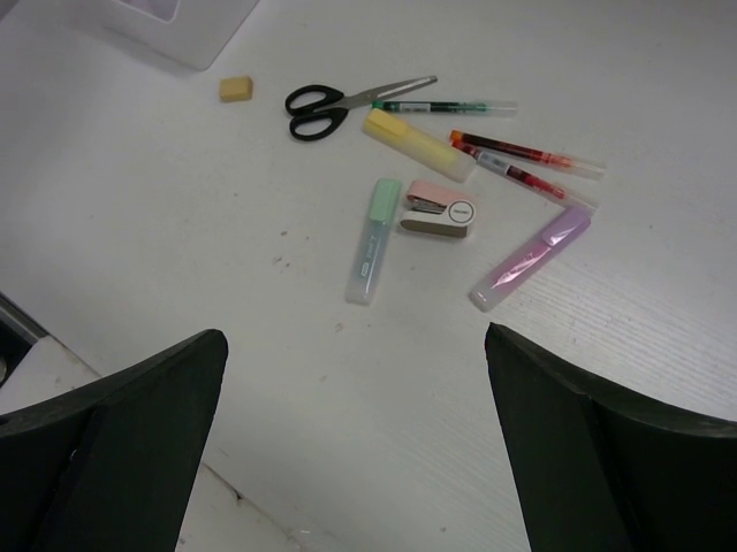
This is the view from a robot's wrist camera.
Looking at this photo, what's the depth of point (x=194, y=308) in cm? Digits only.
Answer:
43.1
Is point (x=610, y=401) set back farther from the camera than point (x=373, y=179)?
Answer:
no
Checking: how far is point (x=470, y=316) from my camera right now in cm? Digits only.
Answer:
38.7
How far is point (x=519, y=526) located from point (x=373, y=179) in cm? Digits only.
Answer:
31.7
